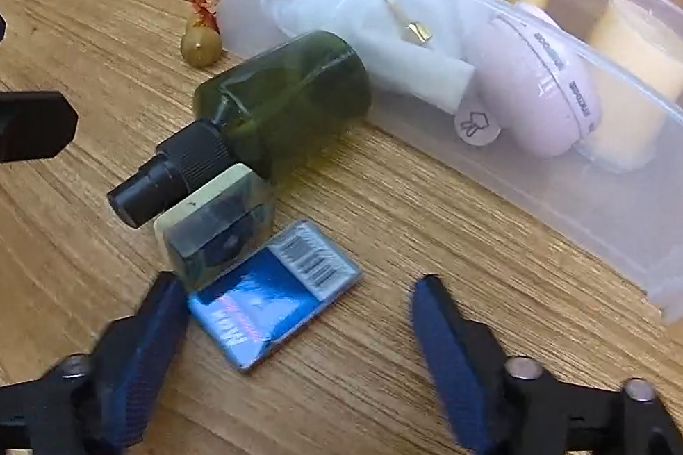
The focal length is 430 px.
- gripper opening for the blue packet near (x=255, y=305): 26 mm.
